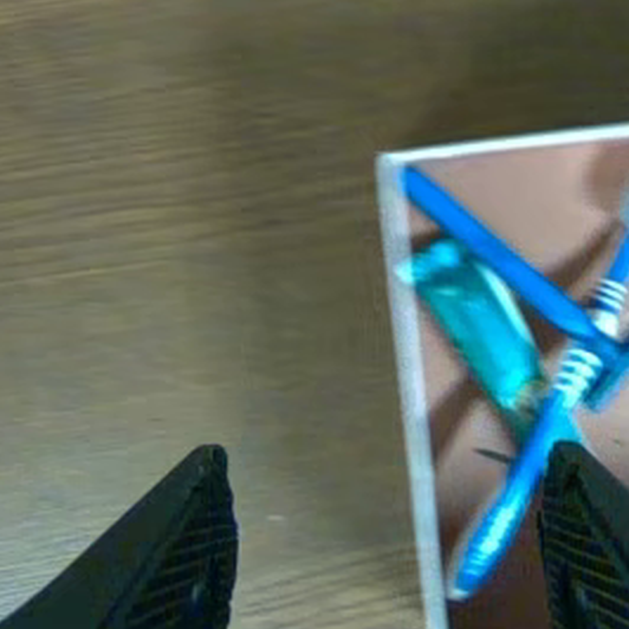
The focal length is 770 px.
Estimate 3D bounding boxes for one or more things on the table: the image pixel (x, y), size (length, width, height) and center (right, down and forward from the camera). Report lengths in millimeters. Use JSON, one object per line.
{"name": "teal plastic object", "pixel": [483, 320], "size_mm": [78, 29, 18], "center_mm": [67, 6, 296]}

